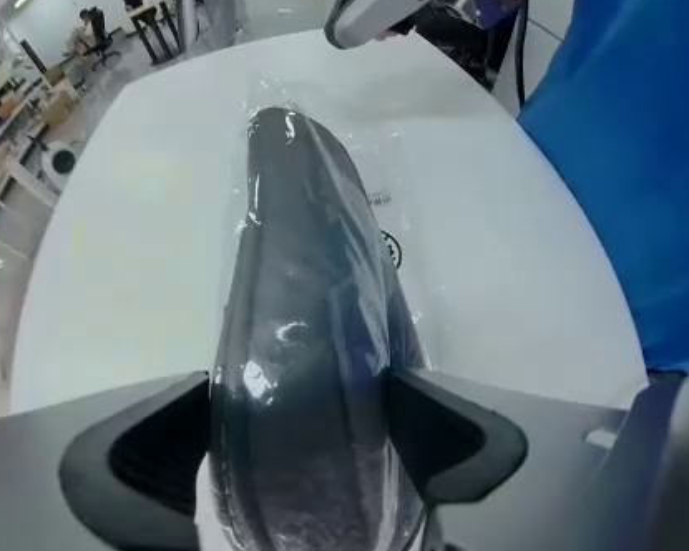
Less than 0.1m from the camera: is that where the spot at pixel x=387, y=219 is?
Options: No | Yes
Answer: No
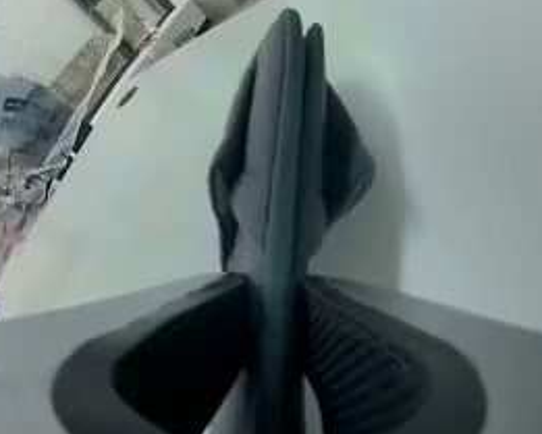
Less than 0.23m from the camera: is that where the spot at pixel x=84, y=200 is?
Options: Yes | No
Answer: No
